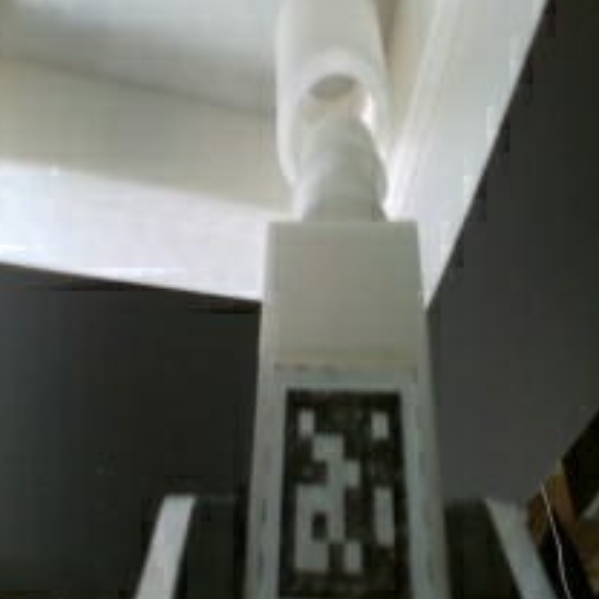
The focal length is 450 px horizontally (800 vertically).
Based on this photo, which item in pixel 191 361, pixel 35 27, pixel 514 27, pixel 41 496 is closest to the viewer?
pixel 514 27

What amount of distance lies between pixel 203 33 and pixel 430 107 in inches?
2.75

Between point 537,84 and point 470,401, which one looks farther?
point 470,401

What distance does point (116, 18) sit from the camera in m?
0.138

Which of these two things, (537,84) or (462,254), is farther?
(462,254)

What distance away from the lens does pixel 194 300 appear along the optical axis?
20.6 centimetres

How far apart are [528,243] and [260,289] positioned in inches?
4.67

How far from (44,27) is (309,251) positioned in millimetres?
106

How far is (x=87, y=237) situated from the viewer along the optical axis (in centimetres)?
14.4

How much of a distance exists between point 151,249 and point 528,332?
18.0 centimetres

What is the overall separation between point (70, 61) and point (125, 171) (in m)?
0.030

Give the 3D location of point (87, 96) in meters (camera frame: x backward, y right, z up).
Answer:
(-0.143, -0.066, 0.036)

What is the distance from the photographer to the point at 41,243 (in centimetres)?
14.5

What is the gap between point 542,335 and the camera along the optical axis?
22.7 centimetres

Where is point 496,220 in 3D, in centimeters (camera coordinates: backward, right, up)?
(-18.8, 8.2, 1.9)

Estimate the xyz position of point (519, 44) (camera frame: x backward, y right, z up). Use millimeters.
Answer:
(-116, 57, 37)

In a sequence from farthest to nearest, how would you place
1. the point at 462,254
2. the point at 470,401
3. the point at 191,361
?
the point at 470,401 > the point at 191,361 > the point at 462,254

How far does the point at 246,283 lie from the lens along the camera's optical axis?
0.157 metres

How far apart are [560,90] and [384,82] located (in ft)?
0.260

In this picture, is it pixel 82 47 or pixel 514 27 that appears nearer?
pixel 514 27

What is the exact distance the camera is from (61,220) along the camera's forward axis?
141 millimetres

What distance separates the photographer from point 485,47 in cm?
11.6

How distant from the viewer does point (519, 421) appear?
0.872ft
